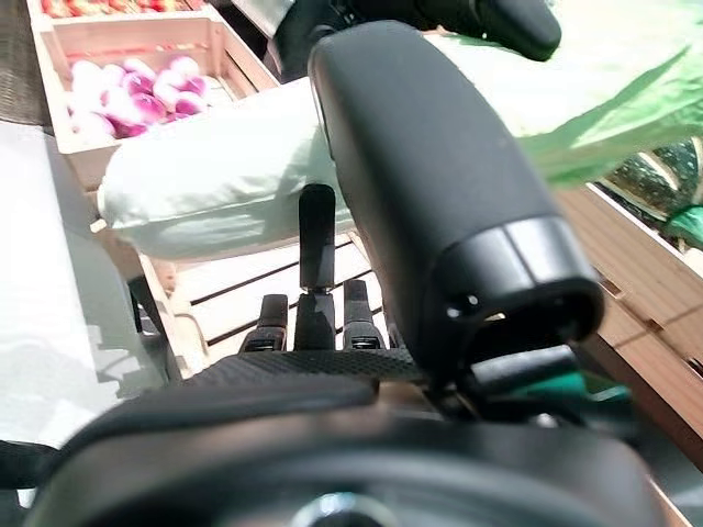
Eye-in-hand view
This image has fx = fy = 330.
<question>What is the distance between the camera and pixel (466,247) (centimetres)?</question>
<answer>5.2 cm</answer>
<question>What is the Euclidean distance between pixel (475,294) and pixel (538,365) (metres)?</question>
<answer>0.018 m</answer>
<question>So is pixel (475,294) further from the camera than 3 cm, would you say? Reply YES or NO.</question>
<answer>YES</answer>
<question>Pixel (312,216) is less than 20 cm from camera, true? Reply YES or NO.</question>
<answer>YES</answer>
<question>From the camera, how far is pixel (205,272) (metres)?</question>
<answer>0.417 m</answer>
